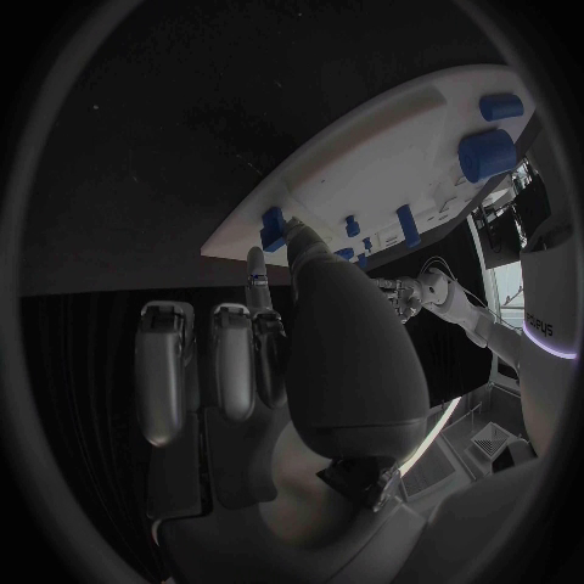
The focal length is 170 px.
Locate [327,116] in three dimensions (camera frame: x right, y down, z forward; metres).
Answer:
(0.024, -0.084, 0.075)

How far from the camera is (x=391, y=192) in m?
0.121

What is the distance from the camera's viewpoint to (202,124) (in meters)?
0.061

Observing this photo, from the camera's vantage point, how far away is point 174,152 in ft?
0.219

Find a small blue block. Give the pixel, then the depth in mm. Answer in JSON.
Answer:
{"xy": [274, 229], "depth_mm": 127}

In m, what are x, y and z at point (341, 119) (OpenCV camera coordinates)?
(0.033, -0.084, 0.077)

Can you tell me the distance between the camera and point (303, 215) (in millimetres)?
155

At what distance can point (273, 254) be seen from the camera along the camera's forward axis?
0.727 ft

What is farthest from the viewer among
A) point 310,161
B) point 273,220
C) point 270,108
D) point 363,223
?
point 363,223

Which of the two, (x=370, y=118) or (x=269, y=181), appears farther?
(x=269, y=181)

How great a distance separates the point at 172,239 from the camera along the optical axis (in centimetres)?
13.1

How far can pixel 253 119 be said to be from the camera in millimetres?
69

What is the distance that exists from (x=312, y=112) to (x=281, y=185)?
48 millimetres

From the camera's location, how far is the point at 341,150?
79 millimetres

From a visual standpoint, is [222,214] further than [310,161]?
Yes

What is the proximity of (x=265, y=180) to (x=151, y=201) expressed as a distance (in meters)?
0.085

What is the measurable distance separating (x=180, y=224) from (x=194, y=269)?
3.66 inches

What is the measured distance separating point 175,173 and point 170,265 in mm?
123
